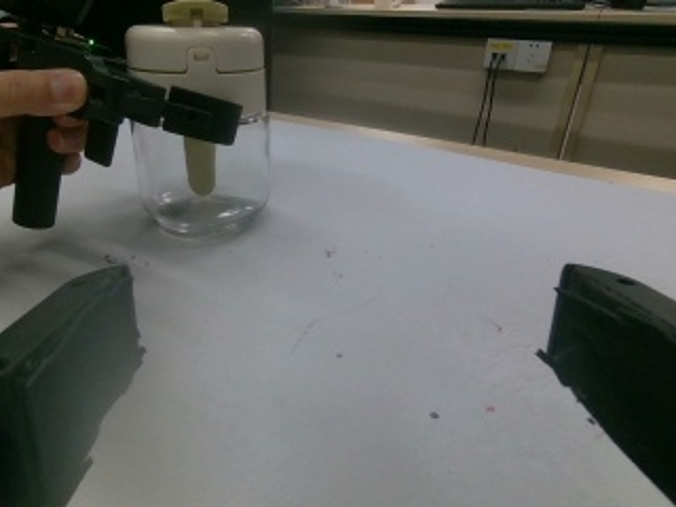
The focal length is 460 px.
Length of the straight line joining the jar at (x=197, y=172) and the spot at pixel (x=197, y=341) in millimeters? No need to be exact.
approximately 103 mm
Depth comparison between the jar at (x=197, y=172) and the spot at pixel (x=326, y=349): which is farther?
the jar at (x=197, y=172)
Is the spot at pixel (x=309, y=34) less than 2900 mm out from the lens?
yes
